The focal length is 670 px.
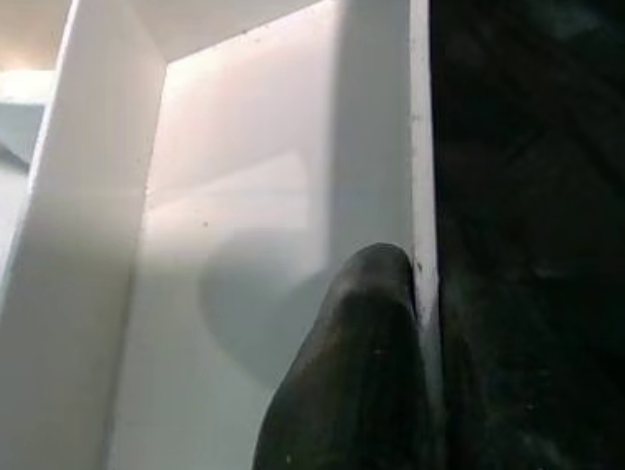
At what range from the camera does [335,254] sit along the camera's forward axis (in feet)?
0.410

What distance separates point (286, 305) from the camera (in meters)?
0.124

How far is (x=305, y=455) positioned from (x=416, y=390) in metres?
0.013

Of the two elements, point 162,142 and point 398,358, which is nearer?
point 398,358

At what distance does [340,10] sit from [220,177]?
0.051 meters

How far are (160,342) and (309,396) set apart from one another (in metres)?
0.071

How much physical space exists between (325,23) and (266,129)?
1.24 inches

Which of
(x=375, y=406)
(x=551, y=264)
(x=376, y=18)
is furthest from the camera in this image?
(x=376, y=18)

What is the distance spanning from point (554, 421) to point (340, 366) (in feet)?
0.066

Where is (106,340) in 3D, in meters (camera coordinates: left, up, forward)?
(0.038, -0.019, 0.127)

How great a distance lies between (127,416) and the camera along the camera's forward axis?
0.124m

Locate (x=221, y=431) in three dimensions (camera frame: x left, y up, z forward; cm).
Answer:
(1.5, -3.3, 11.7)

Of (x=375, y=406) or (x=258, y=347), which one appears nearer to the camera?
(x=375, y=406)

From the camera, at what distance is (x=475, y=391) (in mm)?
65

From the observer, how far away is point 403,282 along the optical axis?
0.075 meters

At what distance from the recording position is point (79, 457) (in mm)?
115

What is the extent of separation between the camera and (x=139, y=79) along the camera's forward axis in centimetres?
15.4

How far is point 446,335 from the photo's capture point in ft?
0.237

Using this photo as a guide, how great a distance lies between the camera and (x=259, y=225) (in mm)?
138

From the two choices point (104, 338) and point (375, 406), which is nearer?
point (375, 406)

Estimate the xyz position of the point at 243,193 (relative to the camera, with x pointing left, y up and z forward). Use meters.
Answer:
(0.015, 0.009, 0.142)

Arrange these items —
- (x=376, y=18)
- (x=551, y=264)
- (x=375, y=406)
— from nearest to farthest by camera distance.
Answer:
(x=375, y=406) < (x=551, y=264) < (x=376, y=18)
